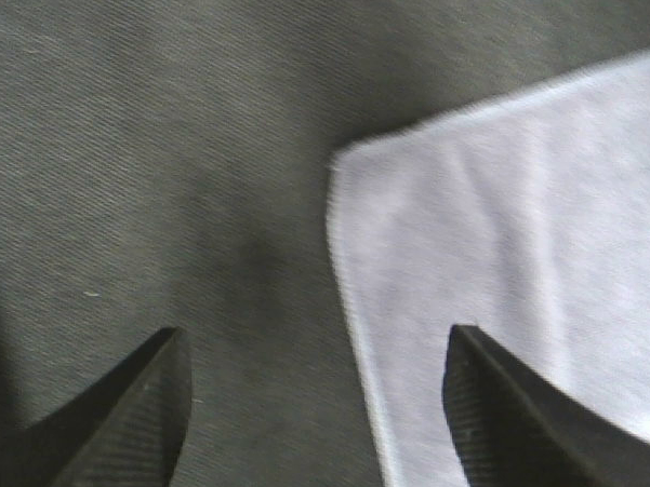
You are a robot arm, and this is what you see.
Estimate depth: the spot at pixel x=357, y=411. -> 9 inches, roughly.
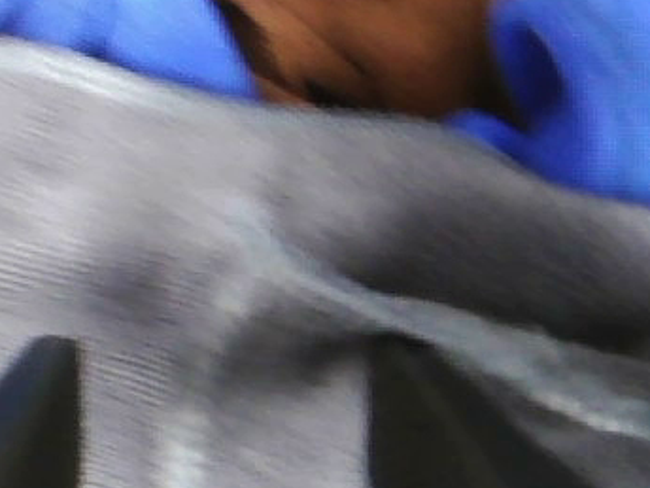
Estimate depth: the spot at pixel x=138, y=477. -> 6 inches, roughly.
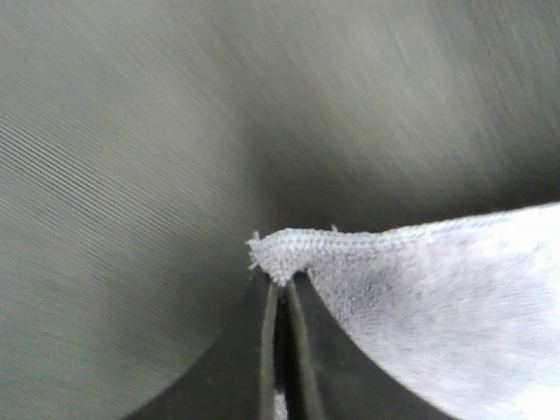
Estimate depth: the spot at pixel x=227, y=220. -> 8 inches, roughly.
